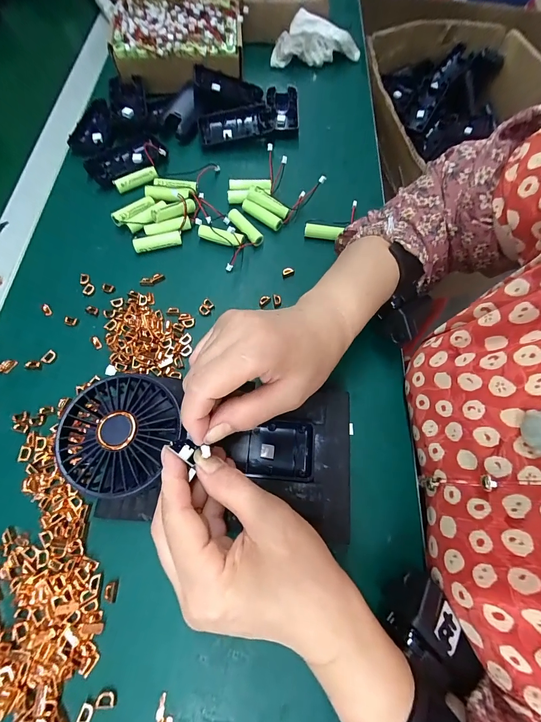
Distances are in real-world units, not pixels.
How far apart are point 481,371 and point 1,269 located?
1.498 feet

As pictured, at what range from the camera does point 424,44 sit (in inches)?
22.16

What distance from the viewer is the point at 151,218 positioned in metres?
0.358

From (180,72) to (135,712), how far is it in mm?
650

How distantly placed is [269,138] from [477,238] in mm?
296

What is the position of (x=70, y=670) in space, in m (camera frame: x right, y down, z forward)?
(-0.132, 0.204, 0.213)

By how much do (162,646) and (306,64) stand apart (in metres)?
0.683

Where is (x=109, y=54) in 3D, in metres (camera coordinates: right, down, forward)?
(-0.211, -0.400, 0.422)

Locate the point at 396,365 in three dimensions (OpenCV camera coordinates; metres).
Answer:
(0.116, 0.005, 0.296)

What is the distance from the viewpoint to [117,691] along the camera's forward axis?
0.213 meters

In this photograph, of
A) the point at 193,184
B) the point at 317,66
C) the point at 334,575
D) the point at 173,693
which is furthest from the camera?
the point at 317,66

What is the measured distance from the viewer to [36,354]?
0.305 m

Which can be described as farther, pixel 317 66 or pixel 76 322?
pixel 317 66

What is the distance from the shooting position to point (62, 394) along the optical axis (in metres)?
0.292

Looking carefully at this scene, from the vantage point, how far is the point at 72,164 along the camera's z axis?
1.295 feet

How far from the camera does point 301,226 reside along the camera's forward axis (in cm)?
37.4

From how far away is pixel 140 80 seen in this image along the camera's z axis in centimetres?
43.8

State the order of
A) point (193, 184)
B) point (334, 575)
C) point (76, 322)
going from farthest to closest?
point (193, 184)
point (76, 322)
point (334, 575)

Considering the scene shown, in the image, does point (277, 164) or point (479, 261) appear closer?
point (479, 261)

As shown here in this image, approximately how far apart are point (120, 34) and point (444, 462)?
2.098 feet

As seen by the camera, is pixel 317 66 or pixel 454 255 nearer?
pixel 454 255

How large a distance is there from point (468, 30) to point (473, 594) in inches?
33.82

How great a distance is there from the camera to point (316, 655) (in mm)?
166
